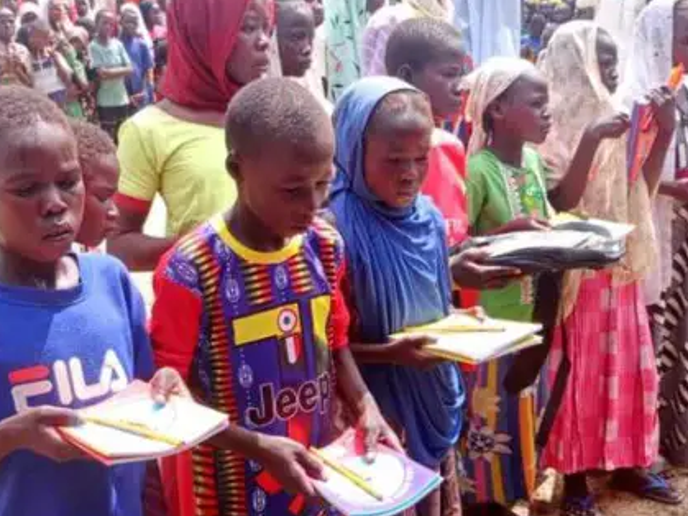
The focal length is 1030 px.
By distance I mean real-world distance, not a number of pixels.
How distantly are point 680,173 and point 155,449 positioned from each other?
2831 mm

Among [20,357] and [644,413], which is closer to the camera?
[20,357]

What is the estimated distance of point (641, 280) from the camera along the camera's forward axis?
356 centimetres

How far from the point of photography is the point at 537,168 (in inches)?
124

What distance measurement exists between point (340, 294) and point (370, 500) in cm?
59

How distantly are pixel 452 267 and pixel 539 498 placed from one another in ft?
5.22

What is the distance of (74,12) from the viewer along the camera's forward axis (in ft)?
46.9

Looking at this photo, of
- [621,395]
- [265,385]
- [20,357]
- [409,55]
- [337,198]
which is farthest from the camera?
[621,395]

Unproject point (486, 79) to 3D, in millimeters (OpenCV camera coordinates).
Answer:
(422, -526, 3029)

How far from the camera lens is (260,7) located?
261cm

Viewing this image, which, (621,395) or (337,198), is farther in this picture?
(621,395)

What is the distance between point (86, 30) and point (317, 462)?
11101 millimetres

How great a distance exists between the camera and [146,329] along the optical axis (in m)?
1.92

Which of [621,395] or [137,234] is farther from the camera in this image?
[621,395]

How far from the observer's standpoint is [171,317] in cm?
193

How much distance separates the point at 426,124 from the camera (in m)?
2.28

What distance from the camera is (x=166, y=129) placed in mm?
2552

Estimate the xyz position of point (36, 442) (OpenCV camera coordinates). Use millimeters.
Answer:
(-447, 269, 1506)

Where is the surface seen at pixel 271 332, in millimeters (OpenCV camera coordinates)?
(-140, 145, 1997)

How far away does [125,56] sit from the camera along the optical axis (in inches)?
427

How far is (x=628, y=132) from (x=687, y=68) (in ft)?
1.84

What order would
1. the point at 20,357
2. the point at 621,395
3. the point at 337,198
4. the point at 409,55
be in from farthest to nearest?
1. the point at 621,395
2. the point at 409,55
3. the point at 337,198
4. the point at 20,357

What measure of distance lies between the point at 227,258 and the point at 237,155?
0.67 ft
